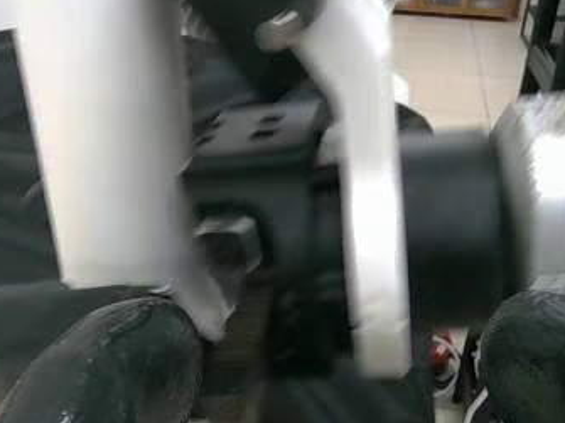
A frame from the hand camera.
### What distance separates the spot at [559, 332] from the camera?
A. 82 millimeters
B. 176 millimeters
A.

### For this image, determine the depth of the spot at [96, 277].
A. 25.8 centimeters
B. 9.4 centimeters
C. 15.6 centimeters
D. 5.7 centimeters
C.

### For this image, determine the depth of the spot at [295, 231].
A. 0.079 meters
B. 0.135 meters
B.

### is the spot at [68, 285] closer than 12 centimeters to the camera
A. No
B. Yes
A.

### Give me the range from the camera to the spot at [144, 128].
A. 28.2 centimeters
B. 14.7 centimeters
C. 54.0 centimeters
B.

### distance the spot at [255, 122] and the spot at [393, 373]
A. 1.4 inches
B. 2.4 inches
B.

